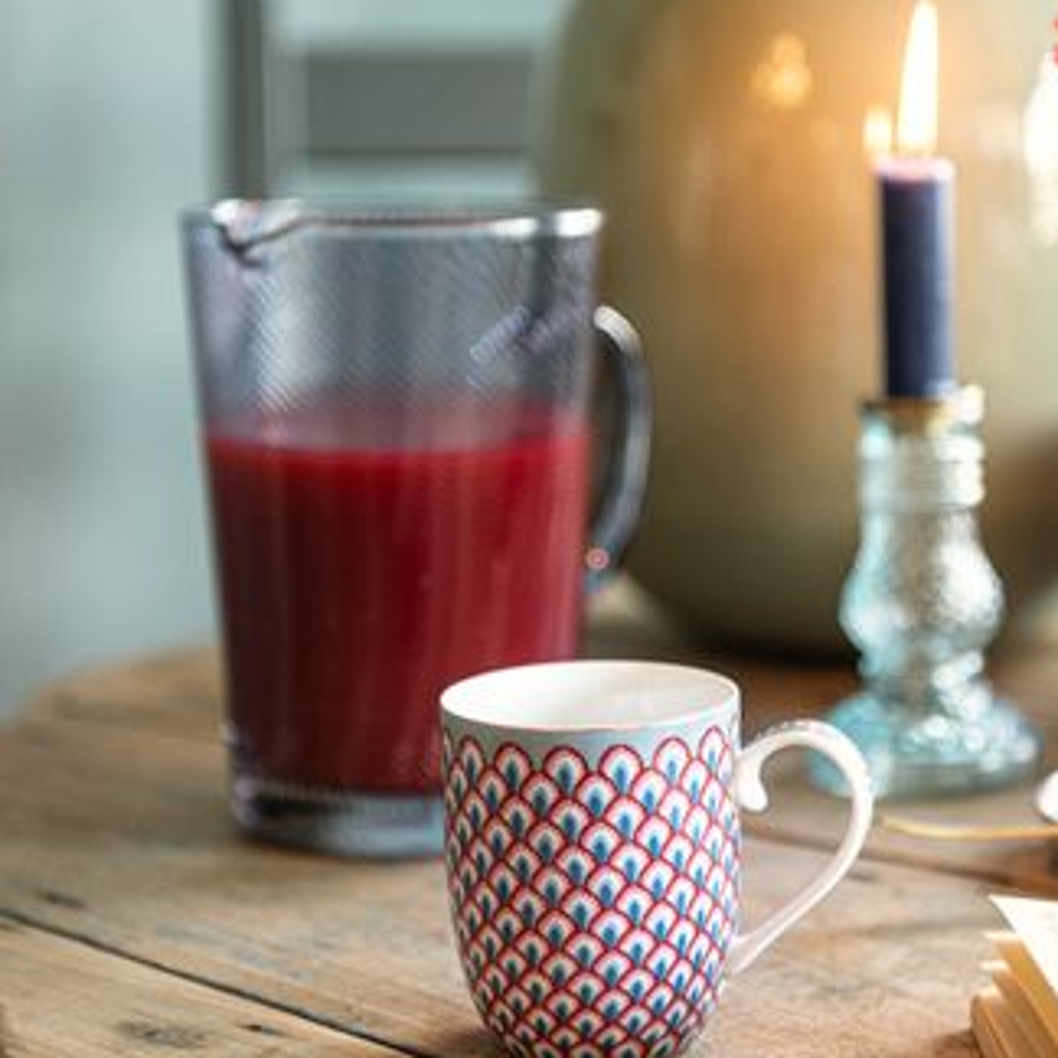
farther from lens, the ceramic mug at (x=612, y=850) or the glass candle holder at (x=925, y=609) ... glass candle holder
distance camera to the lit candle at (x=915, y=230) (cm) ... 122
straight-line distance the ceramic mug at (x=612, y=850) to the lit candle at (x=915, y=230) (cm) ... 28
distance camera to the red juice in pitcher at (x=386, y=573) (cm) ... 120
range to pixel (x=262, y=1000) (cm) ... 108
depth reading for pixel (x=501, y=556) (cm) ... 121
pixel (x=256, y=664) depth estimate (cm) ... 122
